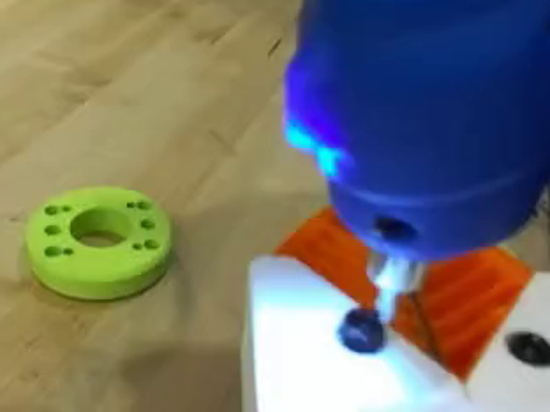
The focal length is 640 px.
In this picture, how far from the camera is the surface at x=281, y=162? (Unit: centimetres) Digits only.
50.5

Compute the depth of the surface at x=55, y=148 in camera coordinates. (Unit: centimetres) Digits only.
47.4

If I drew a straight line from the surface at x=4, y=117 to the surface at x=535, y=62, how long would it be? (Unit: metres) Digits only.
0.477

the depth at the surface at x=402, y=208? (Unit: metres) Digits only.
0.119

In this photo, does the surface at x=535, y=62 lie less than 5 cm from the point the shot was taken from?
Nope

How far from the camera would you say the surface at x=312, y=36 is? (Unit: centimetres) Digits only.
10.7

